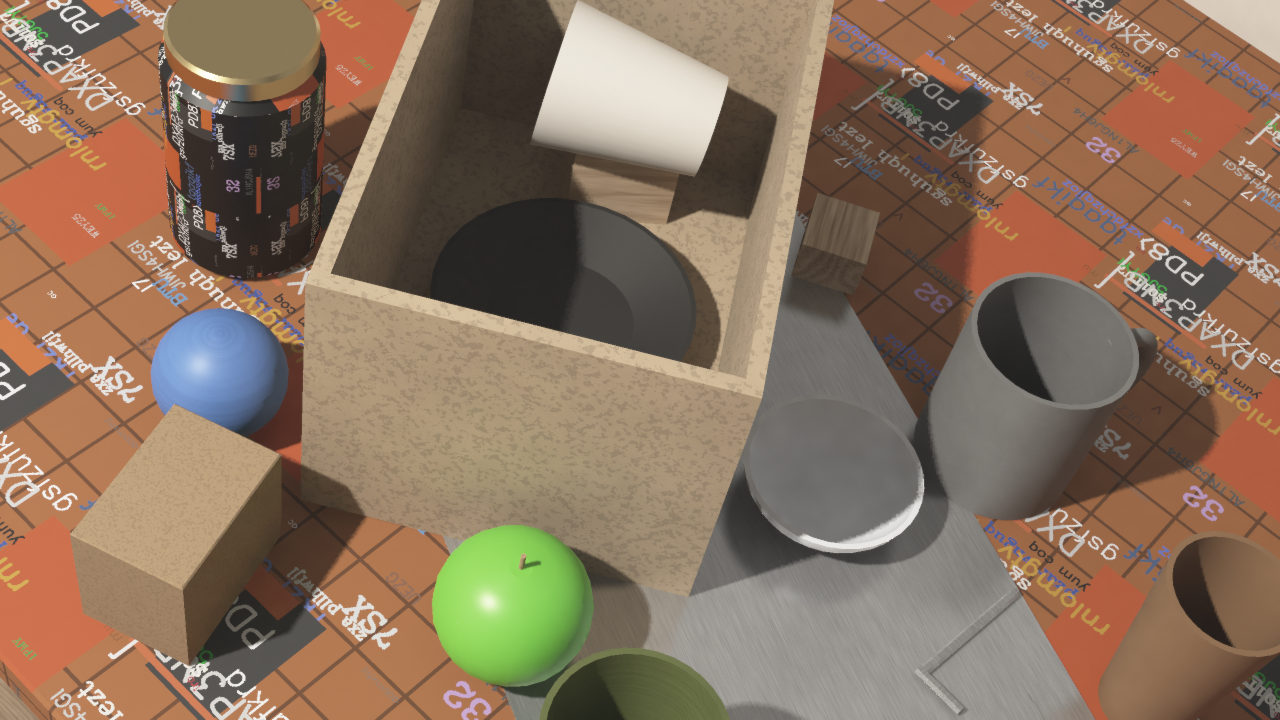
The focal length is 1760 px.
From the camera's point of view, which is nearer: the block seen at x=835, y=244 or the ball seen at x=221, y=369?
Going with the ball.
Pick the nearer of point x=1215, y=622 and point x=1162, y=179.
Point x=1215, y=622, I think.
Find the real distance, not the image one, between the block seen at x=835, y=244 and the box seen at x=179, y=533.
roughly 415 mm
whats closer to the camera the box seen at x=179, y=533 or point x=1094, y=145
The box seen at x=179, y=533.
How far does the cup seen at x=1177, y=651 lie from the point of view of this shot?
The cup seen at x=1177, y=651 sits about 806 mm away.
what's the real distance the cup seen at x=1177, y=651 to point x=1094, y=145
Roughly 433 mm.
